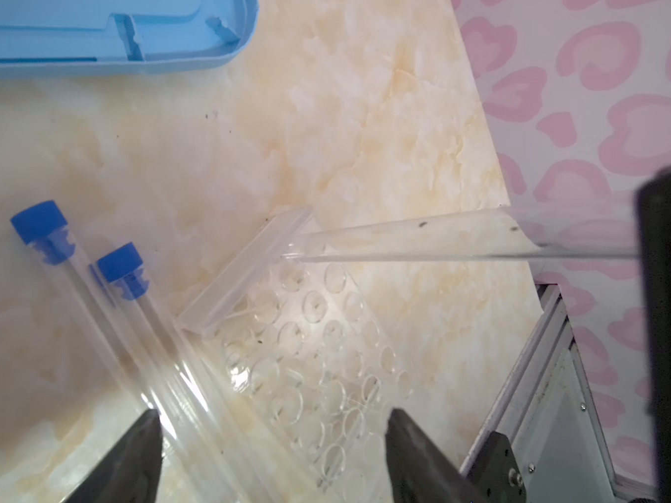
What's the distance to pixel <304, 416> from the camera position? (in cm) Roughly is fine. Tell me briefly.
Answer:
19 centimetres.
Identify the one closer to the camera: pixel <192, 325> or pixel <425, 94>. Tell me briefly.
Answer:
Pixel <192, 325>.
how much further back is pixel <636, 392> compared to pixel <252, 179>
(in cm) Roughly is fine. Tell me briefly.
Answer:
Around 31 centimetres deeper.
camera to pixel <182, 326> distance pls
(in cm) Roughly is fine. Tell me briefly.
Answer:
15 centimetres from the camera.
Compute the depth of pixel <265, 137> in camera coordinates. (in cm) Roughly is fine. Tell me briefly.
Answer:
Depth: 19 centimetres.
